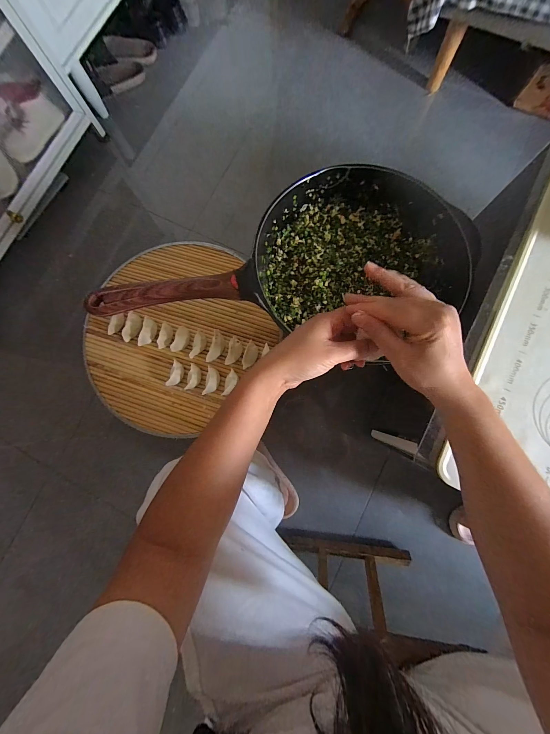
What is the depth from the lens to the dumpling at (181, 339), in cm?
56.2
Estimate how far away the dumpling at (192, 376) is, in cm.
55.2
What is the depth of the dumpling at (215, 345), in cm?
56.2
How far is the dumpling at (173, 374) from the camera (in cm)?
54.9
